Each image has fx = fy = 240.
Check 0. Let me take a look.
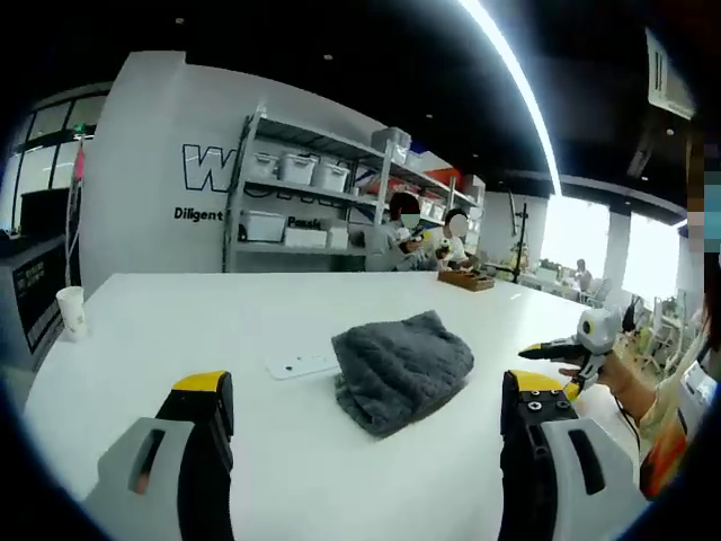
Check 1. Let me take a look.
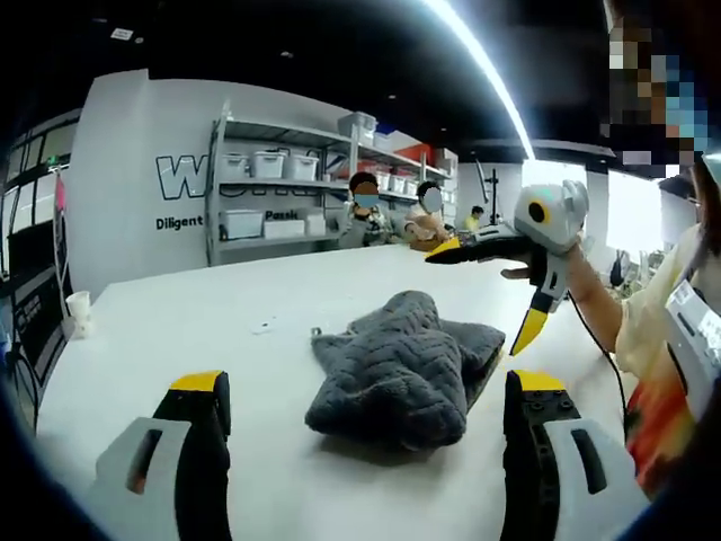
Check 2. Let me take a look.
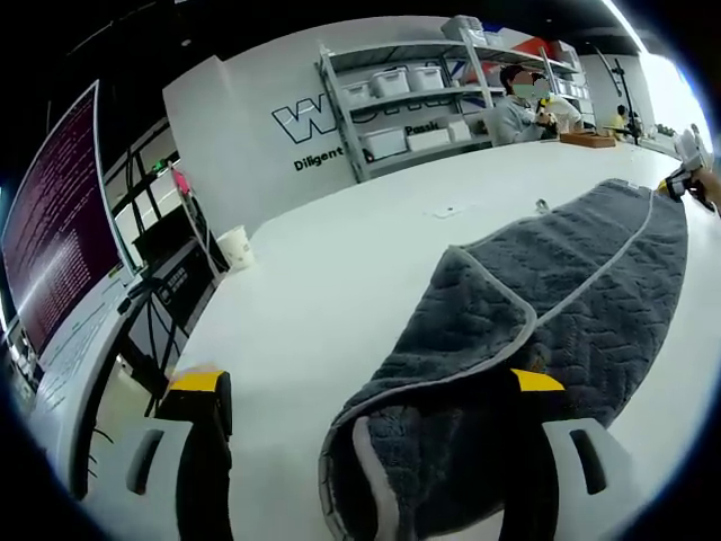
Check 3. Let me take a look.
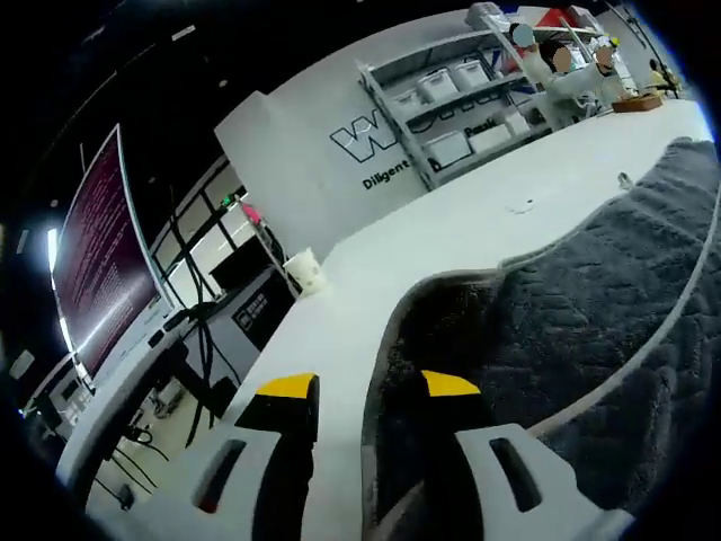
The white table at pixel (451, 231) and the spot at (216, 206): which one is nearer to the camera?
the white table at pixel (451, 231)
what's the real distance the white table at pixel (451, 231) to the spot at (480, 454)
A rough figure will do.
approx. 36 centimetres
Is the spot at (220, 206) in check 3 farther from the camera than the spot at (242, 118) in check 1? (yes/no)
yes
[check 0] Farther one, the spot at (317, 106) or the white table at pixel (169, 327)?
the spot at (317, 106)
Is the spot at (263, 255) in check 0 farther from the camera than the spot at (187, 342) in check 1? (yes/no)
yes
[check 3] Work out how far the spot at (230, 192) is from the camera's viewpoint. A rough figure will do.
approx. 296 centimetres
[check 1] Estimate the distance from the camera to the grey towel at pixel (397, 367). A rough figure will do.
approx. 19 centimetres
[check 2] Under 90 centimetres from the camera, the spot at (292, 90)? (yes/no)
no
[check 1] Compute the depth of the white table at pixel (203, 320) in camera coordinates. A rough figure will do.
approx. 39 centimetres
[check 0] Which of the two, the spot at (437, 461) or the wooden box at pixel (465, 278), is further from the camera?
the wooden box at pixel (465, 278)
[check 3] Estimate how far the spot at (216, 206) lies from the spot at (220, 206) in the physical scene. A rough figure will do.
approx. 7 centimetres
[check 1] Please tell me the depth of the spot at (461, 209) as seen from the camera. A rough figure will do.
approx. 534 centimetres
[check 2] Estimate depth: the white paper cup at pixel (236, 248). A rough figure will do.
approx. 46 centimetres
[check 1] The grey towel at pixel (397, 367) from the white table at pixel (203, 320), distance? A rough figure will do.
approx. 41 centimetres
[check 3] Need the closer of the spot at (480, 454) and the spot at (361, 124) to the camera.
the spot at (480, 454)
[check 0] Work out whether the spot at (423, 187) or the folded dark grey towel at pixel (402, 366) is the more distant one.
the spot at (423, 187)
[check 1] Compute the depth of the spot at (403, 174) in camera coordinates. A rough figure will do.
approx. 407 centimetres
